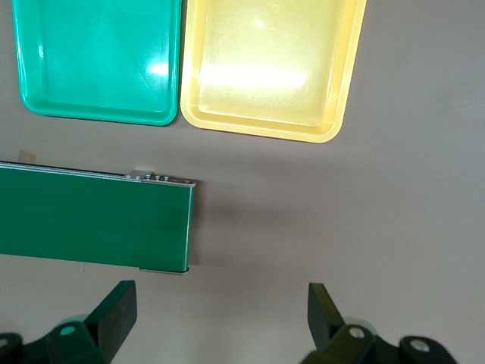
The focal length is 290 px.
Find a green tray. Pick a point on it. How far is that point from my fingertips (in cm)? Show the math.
Where the fingertips would meet: at (225, 290), depth: about 16.4 cm
Green tray: at (98, 57), depth: about 47.7 cm
Ahead = object depth - fingertip depth = 47.7 - 16.4 = 31.3 cm
Right of the fingertips: about -22.9 cm
Down from the fingertips: about -26.7 cm
Total distance = sqrt(ahead^2 + right^2 + down^2) = sqrt(31.3^2 + (-22.9)^2 + (-26.7)^2) = 47.1 cm
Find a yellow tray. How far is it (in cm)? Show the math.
Location: (270, 68)
Edge pixels: (184, 57), (351, 72)
Span in pixels = sqrt((351 - 184)^2 + (72 - 57)^2) = 168 px
Real span: about 26.4 cm
Depth = focal length * real span / span in pixels = 290 * 26.4 / 168 = 45.6 cm
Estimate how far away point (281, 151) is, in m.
0.517
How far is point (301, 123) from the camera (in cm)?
50.6
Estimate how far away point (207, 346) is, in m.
0.617
